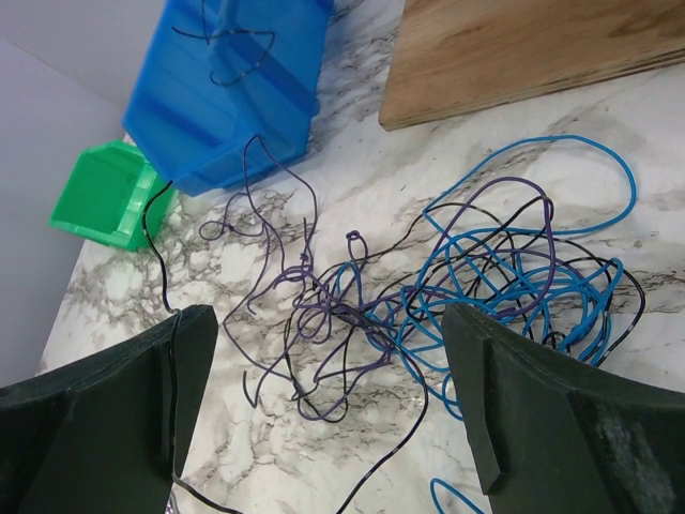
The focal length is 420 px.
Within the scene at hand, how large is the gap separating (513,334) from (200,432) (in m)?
0.308

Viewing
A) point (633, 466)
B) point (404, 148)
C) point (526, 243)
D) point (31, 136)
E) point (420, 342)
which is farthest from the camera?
point (31, 136)

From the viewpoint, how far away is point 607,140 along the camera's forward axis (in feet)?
0.709

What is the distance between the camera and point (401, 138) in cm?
31.1

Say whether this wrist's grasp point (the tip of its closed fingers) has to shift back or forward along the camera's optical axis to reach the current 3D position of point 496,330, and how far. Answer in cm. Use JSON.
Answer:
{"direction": "back", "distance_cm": 3.9}

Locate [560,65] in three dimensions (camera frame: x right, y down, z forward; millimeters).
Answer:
(121, -109, 235)

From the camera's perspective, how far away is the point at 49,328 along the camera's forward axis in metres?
0.700

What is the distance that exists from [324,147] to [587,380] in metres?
0.321

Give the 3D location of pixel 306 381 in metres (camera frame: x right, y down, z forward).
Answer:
(-0.027, 0.084, 0.289)

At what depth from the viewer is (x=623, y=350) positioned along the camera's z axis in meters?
0.181

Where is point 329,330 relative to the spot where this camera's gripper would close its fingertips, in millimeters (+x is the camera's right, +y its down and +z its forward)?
(-5, 30, 143)

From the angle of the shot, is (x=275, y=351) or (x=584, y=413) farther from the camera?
(x=275, y=351)

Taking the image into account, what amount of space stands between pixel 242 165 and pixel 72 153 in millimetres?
562

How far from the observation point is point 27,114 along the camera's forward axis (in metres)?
0.704

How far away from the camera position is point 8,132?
683mm

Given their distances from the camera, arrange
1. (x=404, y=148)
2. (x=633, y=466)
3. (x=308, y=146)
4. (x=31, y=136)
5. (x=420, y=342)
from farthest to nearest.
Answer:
(x=31, y=136) > (x=308, y=146) > (x=404, y=148) > (x=420, y=342) > (x=633, y=466)

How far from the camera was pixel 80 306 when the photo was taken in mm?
607

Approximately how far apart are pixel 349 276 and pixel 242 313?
0.380 ft

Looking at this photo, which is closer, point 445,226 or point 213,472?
point 445,226

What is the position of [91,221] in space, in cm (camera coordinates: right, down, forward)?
(-36.8, -5.5, 60.3)

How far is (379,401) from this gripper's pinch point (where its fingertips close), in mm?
121

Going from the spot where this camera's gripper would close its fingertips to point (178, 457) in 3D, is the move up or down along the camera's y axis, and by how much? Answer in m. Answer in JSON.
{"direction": "down", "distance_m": 0.035}

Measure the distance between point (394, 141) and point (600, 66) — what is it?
0.452ft

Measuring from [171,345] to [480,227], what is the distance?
0.188 m

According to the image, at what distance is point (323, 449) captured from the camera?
26.1 centimetres

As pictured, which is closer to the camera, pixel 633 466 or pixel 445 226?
pixel 633 466

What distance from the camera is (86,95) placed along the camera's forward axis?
0.778m
